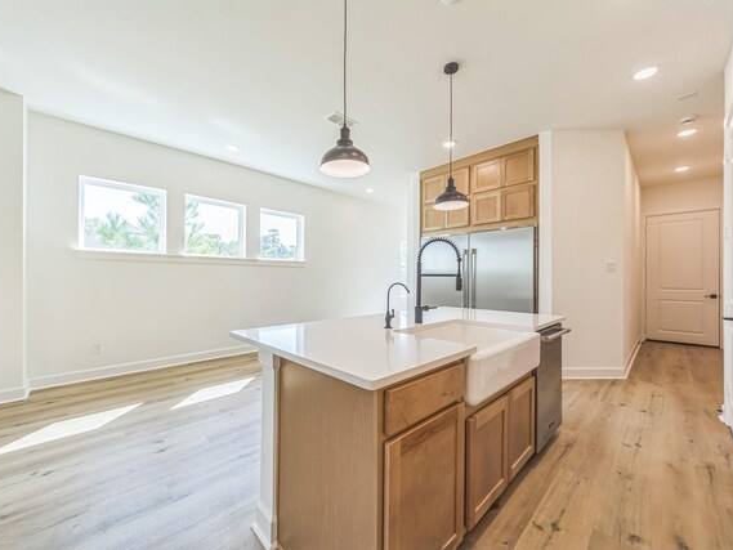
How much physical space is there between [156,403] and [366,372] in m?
2.80

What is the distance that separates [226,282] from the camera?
14.8 feet

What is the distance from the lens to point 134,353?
372 centimetres

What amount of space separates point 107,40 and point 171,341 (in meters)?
3.16

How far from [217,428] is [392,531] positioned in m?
1.94

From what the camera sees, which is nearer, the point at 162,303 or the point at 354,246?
the point at 162,303

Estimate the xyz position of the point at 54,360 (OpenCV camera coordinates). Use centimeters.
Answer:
(-325, 88, 324)

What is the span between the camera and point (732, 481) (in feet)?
6.36

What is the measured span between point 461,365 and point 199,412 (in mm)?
2417

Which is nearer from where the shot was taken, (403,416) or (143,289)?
(403,416)

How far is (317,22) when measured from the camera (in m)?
2.07

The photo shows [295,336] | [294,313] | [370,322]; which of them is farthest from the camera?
[294,313]

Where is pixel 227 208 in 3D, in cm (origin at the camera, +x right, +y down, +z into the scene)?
(-202, -97, 461)

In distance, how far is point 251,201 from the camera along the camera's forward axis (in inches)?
189

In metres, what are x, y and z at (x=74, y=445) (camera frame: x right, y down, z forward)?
(-2.03, 1.18, 2.16)

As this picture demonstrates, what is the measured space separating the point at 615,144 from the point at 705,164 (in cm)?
238

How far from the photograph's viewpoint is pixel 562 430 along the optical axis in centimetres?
255

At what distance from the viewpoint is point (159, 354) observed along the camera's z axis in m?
3.90

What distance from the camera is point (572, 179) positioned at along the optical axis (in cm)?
375

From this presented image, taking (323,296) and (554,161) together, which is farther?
(323,296)

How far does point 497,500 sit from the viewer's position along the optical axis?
1.74 m

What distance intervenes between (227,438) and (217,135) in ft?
10.5

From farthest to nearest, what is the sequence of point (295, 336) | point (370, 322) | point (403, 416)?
point (370, 322) > point (295, 336) > point (403, 416)
